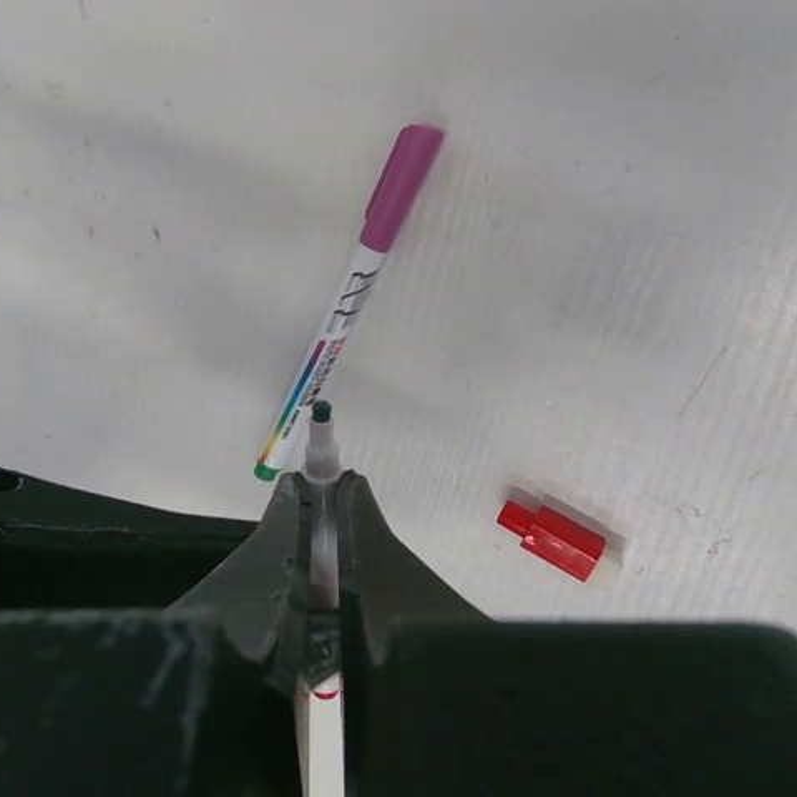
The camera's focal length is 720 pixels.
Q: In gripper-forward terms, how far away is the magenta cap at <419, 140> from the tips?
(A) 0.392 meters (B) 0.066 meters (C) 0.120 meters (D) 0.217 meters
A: C
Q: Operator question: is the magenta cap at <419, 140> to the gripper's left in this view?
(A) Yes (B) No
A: B
